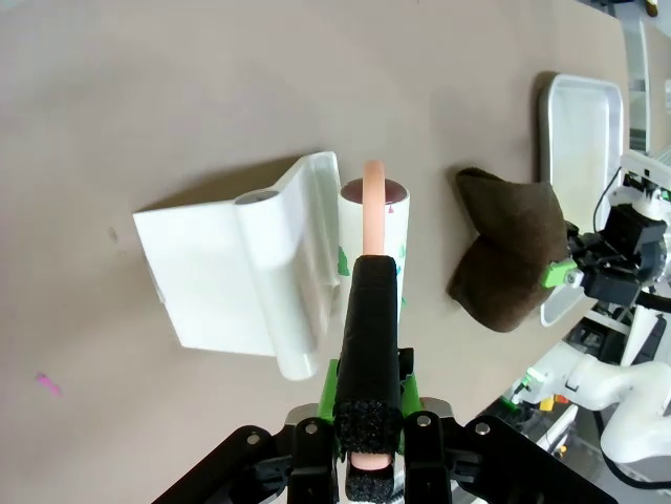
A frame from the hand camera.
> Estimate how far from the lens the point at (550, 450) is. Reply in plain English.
Close to 98.7 cm.
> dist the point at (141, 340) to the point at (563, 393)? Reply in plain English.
approx 87.4 cm
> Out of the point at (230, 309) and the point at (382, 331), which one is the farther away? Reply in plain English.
Looks like the point at (230, 309).
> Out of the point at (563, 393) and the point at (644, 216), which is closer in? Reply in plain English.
Looks like the point at (644, 216).
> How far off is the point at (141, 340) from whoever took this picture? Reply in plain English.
Estimated at 24.4 cm.
